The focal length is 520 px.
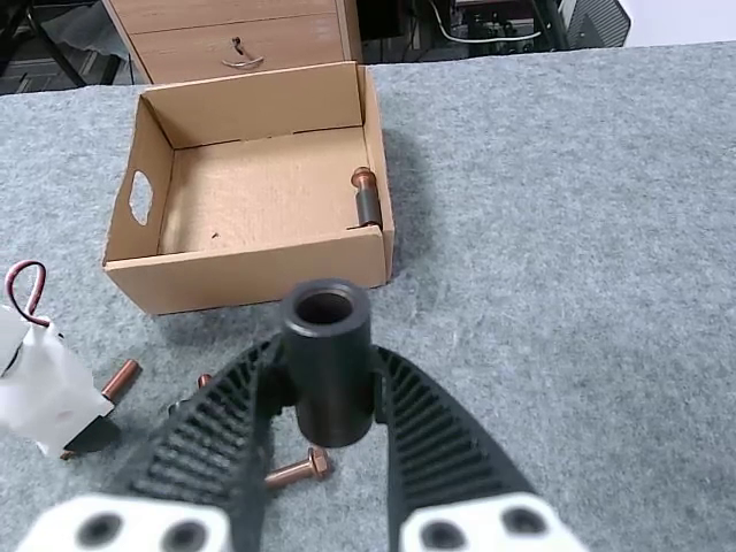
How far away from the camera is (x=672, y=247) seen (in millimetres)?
379

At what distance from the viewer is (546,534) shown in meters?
0.08

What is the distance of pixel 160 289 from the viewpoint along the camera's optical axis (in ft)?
1.19

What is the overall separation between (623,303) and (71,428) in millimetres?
353

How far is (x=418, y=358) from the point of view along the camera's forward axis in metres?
0.35

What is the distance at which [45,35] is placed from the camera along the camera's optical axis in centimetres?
141.1

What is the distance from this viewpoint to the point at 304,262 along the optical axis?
351 millimetres

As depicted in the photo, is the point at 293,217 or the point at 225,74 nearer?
the point at 293,217

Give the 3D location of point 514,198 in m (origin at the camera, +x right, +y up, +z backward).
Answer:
(0.123, 0.057, -0.419)

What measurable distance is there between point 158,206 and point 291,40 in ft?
2.79

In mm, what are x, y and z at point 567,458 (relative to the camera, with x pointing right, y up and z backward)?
(122, -112, -310)

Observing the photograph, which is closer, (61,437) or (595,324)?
(61,437)

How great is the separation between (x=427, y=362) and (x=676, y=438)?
15.3 cm

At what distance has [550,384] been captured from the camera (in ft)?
1.10

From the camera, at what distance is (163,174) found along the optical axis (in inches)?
18.18

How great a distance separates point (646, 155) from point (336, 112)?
0.860ft

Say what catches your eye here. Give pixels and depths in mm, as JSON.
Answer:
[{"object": "black sleeve", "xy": [329, 359], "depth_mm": 115}]

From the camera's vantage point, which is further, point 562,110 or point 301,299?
point 562,110
